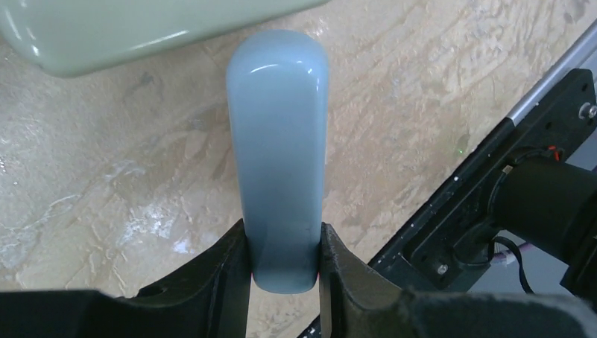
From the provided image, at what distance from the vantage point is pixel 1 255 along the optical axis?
0.456ft

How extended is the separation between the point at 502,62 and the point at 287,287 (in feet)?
0.677

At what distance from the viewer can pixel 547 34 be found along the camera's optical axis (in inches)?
8.79

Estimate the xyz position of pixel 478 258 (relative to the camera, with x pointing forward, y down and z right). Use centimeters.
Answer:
(26.2, 7.5, 15.1)

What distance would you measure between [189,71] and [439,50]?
0.144 meters

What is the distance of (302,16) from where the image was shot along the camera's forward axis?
15.2 centimetres

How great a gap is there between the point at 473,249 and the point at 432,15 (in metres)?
0.180

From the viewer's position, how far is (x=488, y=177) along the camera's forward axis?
236 mm

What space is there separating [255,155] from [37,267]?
12.5cm

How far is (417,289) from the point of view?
0.873 ft

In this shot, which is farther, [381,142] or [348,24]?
[381,142]

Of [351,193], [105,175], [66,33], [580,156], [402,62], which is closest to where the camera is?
[66,33]

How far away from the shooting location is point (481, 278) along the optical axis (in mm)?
303

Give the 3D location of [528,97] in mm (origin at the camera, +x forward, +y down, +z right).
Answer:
(239, -55, 175)

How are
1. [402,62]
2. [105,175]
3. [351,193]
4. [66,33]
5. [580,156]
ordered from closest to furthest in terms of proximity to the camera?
[66,33], [105,175], [402,62], [351,193], [580,156]

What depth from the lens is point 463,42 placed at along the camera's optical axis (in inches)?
7.72

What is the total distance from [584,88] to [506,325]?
12.00 inches

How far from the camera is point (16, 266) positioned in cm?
14.3

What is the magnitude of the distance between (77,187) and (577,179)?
28.3 cm

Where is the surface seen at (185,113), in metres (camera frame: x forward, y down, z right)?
(0.147, -0.025, -0.051)

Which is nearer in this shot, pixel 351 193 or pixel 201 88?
pixel 201 88

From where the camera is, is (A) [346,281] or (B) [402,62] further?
(B) [402,62]

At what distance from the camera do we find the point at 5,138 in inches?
4.90
